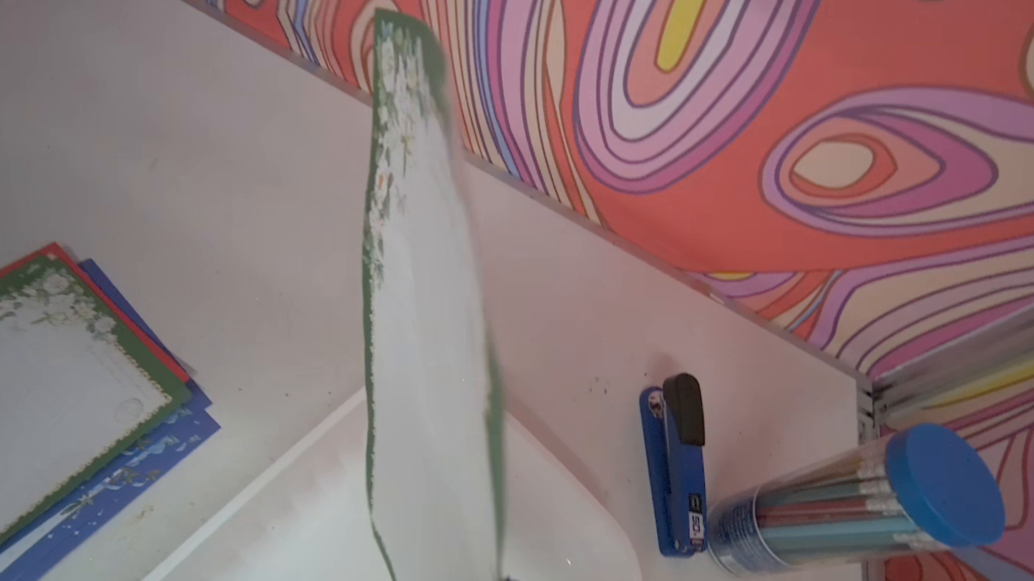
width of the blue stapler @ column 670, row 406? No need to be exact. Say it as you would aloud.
Two inches
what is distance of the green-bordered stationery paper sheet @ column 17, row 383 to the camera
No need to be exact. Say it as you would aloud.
Fourteen inches
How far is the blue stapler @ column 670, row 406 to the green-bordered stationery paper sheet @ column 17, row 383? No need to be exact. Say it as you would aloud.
Twenty-one inches
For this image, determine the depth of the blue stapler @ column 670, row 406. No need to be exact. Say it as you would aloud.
Eighteen inches
